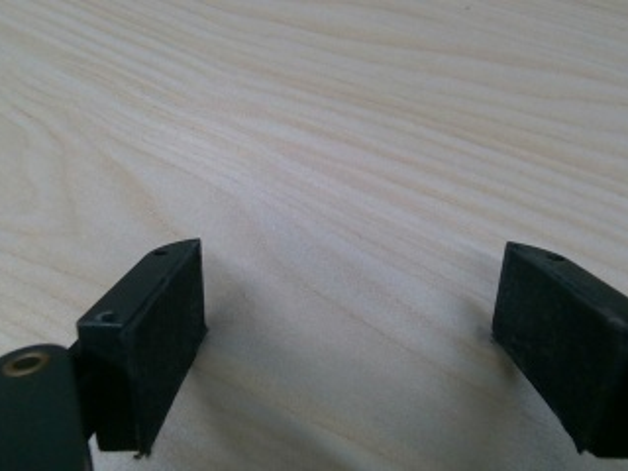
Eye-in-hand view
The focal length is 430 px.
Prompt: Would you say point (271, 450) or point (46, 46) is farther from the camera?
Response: point (46, 46)

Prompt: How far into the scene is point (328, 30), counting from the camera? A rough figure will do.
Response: 16 cm

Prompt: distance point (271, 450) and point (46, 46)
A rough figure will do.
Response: 16 cm

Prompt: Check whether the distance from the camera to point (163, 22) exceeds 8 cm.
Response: yes

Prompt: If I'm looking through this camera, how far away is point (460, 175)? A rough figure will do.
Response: 13 cm

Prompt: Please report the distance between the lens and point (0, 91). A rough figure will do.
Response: 14 cm

